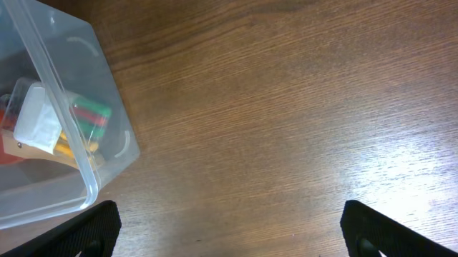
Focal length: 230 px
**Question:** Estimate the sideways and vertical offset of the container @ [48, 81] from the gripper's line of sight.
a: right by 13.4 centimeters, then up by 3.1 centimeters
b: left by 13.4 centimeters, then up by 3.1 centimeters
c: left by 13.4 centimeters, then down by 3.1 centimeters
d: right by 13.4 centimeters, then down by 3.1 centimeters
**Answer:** b: left by 13.4 centimeters, then up by 3.1 centimeters

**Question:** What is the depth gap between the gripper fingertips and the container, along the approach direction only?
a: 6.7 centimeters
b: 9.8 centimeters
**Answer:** b: 9.8 centimeters

